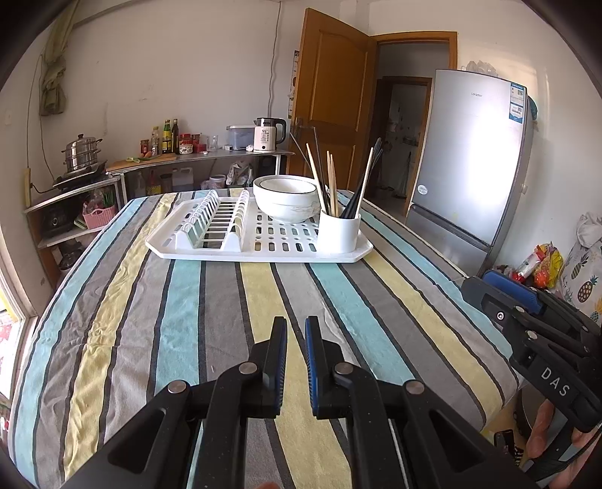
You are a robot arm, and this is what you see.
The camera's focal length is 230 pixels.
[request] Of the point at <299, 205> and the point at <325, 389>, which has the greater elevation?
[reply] The one that's higher is the point at <325, 389>.
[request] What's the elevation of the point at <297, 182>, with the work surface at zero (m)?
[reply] Relative to the work surface, the height of the point at <297, 182> is 0.077 metres.
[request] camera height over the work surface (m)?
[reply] The camera is 0.192 metres above the work surface.
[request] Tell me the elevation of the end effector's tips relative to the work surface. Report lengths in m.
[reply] The tool tip's height over the work surface is 0.093 metres.
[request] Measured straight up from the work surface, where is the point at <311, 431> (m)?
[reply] The point at <311, 431> is 0.000 metres above the work surface.
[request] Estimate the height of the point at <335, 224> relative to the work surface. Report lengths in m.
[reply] Relative to the work surface, the height of the point at <335, 224> is 0.060 metres.
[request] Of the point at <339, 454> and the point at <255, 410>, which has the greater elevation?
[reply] Of the point at <339, 454> and the point at <255, 410>, the point at <255, 410> is higher.
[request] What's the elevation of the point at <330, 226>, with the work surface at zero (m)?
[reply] Relative to the work surface, the height of the point at <330, 226> is 0.054 metres.
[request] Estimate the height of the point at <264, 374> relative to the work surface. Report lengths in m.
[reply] The point at <264, 374> is 0.114 metres above the work surface.
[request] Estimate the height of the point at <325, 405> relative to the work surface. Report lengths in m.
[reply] Measured up from the work surface, the point at <325, 405> is at 0.119 metres.
